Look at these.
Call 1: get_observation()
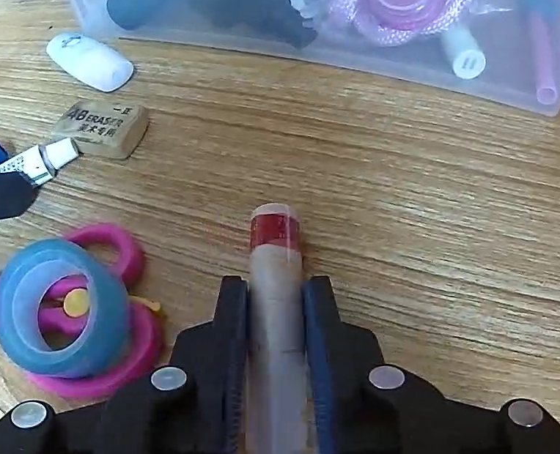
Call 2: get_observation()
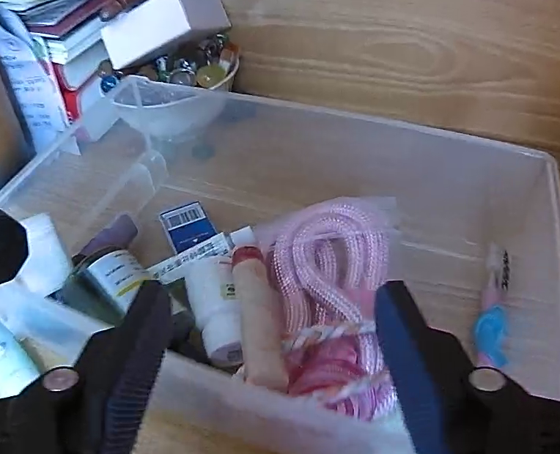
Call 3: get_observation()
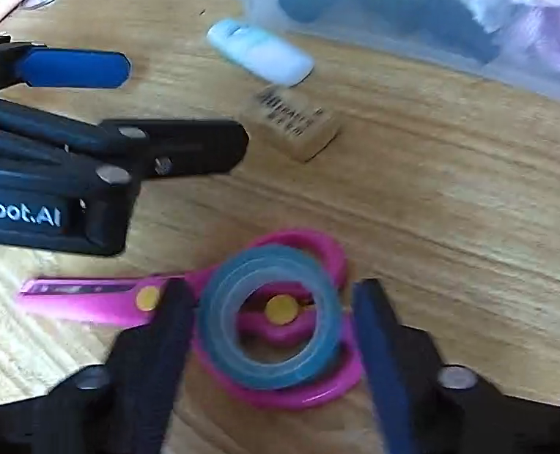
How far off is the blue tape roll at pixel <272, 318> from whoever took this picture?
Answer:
Somewhere near 135 mm.
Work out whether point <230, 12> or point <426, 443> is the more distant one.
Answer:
Point <230, 12> is farther.
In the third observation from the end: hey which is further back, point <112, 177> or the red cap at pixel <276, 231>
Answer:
The farther one is point <112, 177>.
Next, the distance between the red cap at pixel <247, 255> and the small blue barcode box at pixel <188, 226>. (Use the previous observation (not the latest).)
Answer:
Roughly 66 mm in a straight line.
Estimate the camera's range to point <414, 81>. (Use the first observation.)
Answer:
Maybe 184 mm.
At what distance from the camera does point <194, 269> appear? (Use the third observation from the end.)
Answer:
Its depth is about 145 mm.
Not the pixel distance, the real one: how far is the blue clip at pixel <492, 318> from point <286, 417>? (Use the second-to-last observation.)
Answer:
It's about 129 mm.
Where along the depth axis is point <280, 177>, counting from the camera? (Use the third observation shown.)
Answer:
About 179 mm from the camera.
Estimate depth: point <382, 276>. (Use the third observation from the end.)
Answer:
137 mm, roughly.
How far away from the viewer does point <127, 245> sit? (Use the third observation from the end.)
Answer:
I'd say 144 mm.
